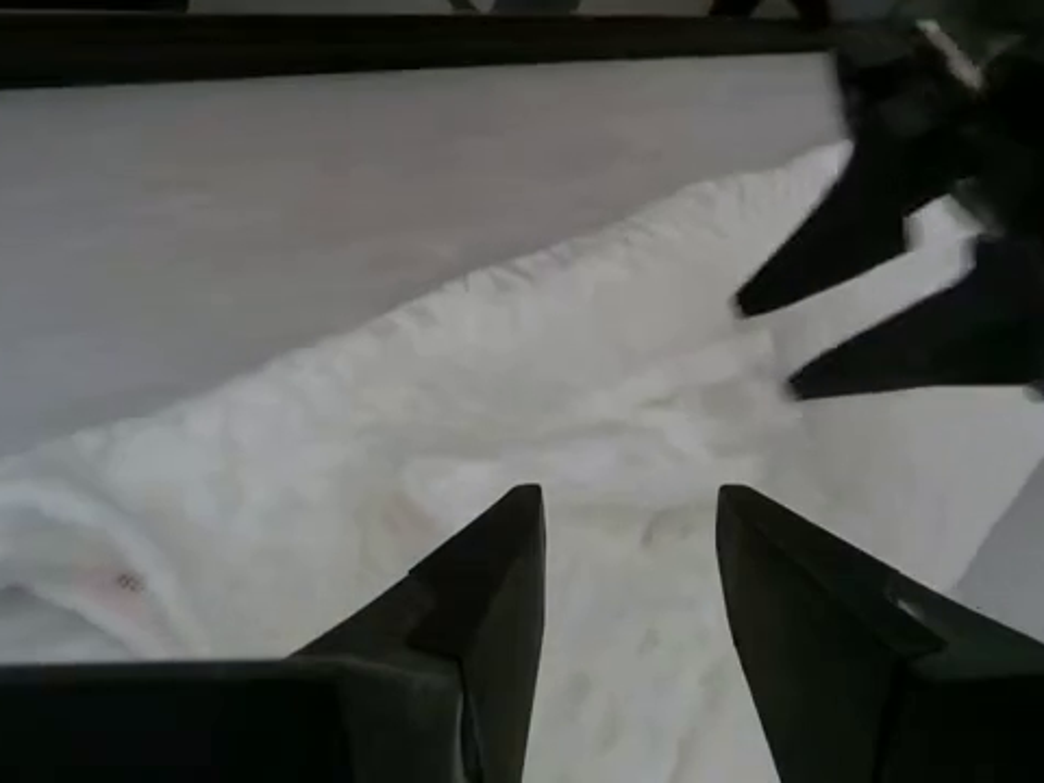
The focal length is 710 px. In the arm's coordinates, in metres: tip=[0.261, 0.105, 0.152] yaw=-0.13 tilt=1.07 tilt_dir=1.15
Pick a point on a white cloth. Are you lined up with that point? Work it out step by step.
White cloth: at (214, 520)
Where the gripper would land, going straight down: (378, 718)
Offset right in the image ~ -0.061 m
Offset up in the image ~ 0.051 m
Image right, in the arm's axes = (cos(yaw), sin(yaw)) = (cos(-0.13), sin(-0.13)) = (0.992, -0.130)
Image up, in the arm's axes = (-sin(yaw), cos(yaw)) = (0.130, 0.992)
Move = offset right * image right + offset up * image up = -0.061 * (0.992, -0.130) + 0.051 * (0.130, 0.992) = (-0.054, 0.059) m
Goal = tip + move = (0.261, 0.105) + (-0.054, 0.059) = (0.207, 0.164) m
Distance to move = sqrt((-0.054)**2 + 0.059**2) = 0.080 m
Lined up (within 0.02 m)? 0.080 >= 0.02, so no
